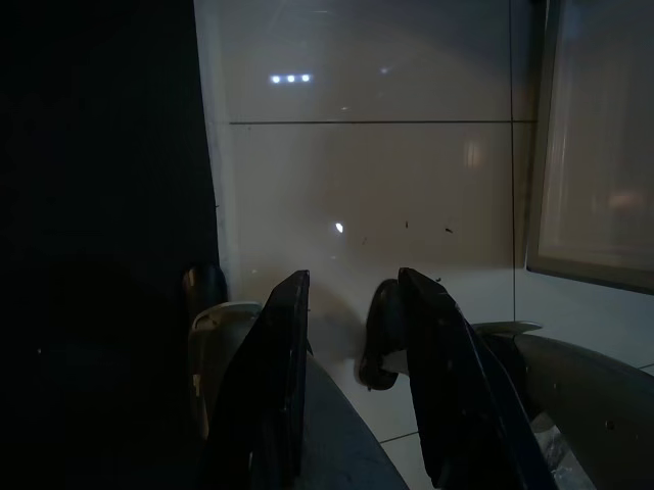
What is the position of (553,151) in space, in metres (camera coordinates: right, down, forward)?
(0.436, -0.178, 0.812)

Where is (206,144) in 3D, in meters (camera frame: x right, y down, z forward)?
(-0.191, -0.150, 0.631)

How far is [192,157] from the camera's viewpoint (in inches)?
24.52

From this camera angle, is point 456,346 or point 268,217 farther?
point 268,217

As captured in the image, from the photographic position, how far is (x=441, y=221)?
0.802 m

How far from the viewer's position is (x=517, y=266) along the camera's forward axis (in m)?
0.874

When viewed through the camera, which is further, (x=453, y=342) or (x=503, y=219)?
(x=503, y=219)

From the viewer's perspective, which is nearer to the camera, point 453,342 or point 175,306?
point 453,342

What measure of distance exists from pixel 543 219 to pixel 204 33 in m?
0.699

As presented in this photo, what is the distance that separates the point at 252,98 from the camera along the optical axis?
2.140ft

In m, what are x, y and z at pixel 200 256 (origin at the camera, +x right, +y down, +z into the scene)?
(-0.202, 0.022, 0.636)

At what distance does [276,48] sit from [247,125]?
0.131 metres

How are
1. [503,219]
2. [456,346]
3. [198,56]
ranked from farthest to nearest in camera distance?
[503,219], [198,56], [456,346]

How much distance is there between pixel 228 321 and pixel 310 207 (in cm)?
41.9

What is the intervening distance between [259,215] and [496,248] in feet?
1.627

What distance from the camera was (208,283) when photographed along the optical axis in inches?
24.80

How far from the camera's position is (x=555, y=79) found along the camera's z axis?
2.614ft

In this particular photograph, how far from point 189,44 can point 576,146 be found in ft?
2.308

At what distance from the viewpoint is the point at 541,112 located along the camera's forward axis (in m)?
0.825

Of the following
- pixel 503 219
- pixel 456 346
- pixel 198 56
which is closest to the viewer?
pixel 456 346

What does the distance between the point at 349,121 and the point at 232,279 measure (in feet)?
1.087

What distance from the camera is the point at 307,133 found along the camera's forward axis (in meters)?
0.687

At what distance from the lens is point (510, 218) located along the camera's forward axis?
0.857 m
